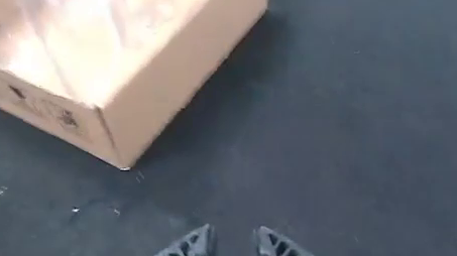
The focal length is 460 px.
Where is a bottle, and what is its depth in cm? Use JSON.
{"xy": [82, 61], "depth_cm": 27.4}
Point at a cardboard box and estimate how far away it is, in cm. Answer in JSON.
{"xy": [114, 121], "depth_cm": 21.5}
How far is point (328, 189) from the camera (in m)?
0.221
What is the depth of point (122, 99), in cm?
21.4
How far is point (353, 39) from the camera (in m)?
0.268
